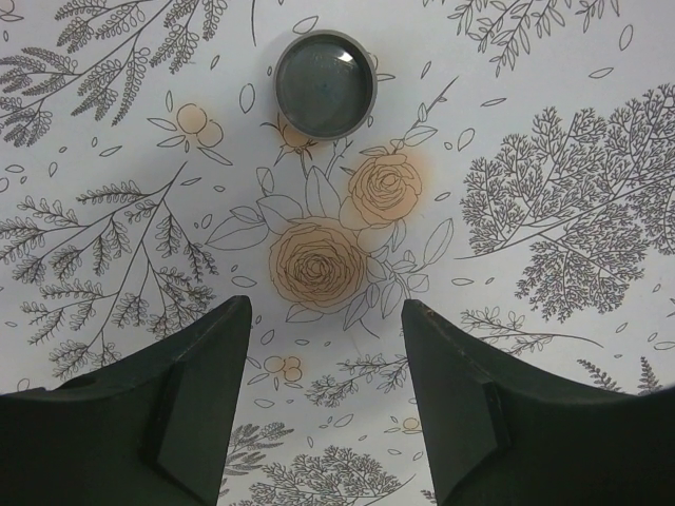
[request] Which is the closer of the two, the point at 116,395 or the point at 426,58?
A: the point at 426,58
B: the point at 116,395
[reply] B
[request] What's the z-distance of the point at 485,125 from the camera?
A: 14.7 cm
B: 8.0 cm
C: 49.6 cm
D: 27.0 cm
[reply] A
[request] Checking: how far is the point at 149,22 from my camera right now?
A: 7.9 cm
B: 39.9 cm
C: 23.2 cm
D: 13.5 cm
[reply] D
